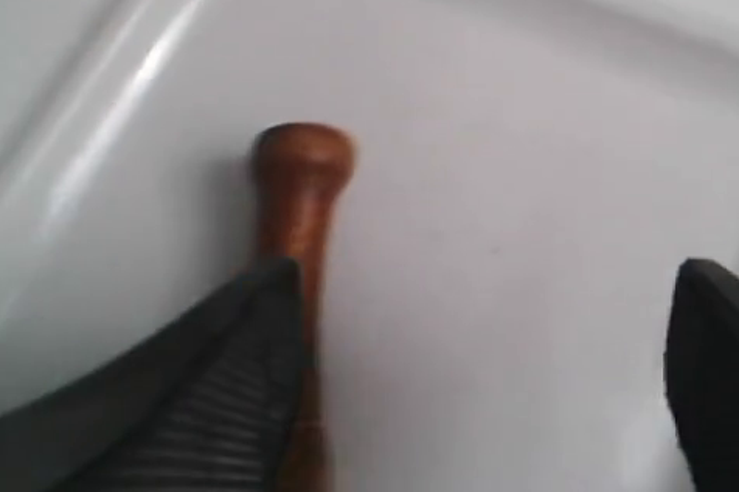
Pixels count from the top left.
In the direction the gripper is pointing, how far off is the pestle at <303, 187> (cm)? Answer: Something like 6.4 centimeters.
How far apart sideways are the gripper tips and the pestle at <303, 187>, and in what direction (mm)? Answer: 41 millimeters to the left, roughly.
